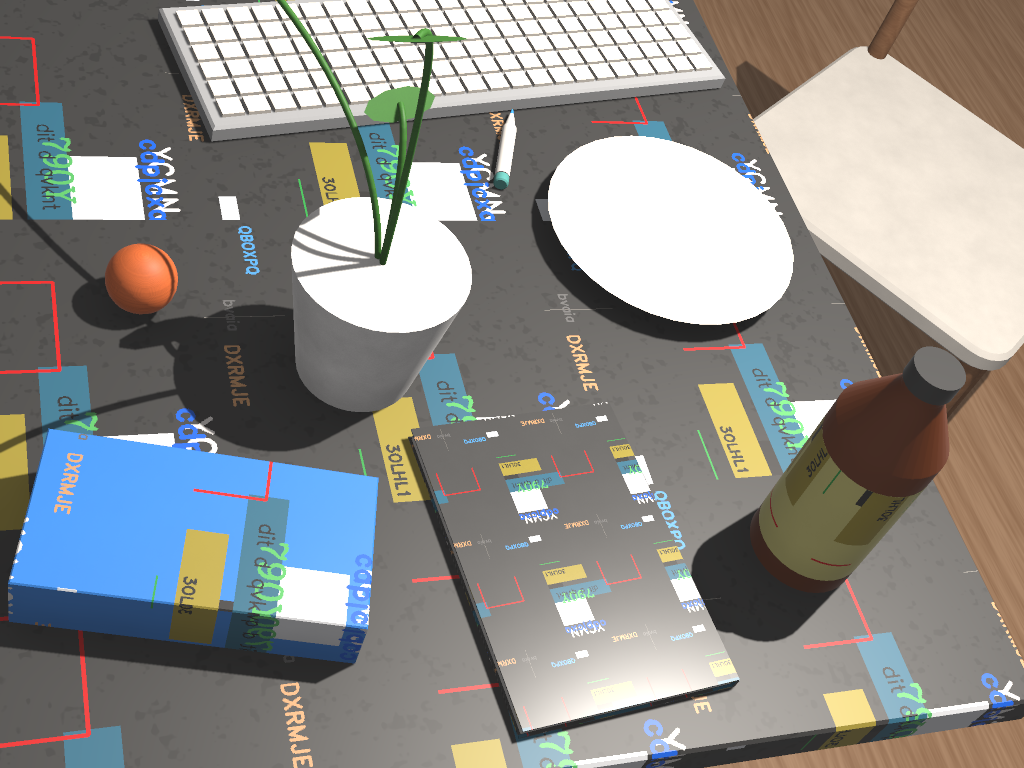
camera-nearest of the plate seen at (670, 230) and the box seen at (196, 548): The box
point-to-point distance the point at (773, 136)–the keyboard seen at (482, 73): 31.8 inches
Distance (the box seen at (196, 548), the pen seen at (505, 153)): 16.7 inches
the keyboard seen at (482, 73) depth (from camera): 41.8 inches
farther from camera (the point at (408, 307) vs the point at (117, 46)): The point at (117, 46)
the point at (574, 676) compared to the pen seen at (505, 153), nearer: The point at (574, 676)
